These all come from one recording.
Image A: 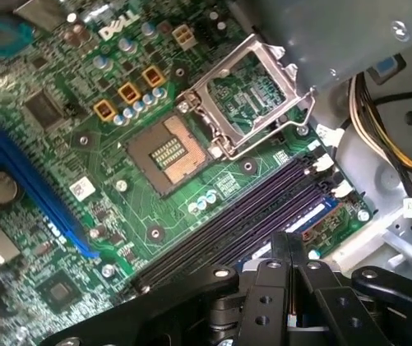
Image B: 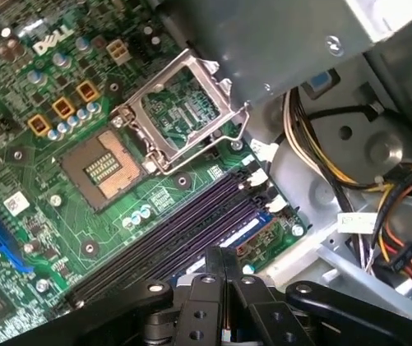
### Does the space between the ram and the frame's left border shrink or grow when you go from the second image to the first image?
Grow

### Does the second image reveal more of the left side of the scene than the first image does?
No

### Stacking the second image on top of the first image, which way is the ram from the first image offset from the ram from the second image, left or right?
Right

